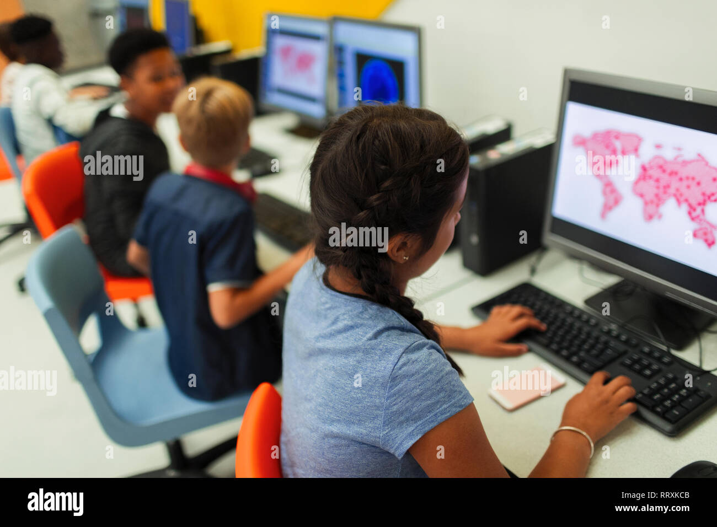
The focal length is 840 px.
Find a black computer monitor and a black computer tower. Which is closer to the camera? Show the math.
Black computer monitor: pixel (296, 67), depth: about 275.2 cm
Black computer tower: pixel (506, 202), depth: about 190.9 cm
Comparison: 190.9 < 275.2
Answer: black computer tower
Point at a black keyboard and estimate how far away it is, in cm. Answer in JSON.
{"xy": [282, 222], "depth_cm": 224.3}
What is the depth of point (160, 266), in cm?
188.6
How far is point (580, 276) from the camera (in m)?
1.90
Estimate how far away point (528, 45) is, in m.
2.07
